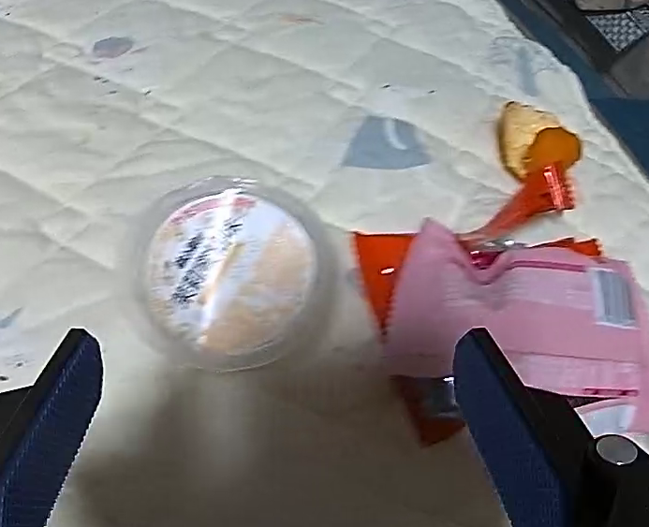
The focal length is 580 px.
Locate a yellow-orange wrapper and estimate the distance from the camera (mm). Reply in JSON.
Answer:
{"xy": [533, 134], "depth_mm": 267}

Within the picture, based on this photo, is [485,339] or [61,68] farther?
[61,68]

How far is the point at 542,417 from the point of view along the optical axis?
89mm

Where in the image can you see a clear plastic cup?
(229,272)

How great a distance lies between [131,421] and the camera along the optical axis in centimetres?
17.5

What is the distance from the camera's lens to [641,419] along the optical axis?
0.19 m

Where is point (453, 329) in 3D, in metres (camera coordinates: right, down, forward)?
(0.040, 0.021, 0.175)

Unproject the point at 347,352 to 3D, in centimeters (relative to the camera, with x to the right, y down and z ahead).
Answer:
(0.9, 3.2, 20.7)

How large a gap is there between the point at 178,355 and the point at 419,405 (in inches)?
3.37

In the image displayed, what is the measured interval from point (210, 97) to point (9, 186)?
0.11 metres

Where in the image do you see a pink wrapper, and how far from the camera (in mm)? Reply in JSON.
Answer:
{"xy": [533, 317], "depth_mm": 179}

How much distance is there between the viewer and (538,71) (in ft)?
1.12

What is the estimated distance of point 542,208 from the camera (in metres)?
0.24

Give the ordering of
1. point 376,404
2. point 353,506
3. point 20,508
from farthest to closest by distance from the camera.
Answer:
point 376,404 > point 353,506 > point 20,508

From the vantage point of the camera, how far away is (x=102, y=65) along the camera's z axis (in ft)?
0.88

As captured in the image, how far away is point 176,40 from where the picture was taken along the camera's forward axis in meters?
0.29

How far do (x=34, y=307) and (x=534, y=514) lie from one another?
0.574ft

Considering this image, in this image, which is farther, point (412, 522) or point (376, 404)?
point (376, 404)

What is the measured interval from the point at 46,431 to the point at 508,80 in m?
0.33

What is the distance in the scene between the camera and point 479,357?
0.11 m
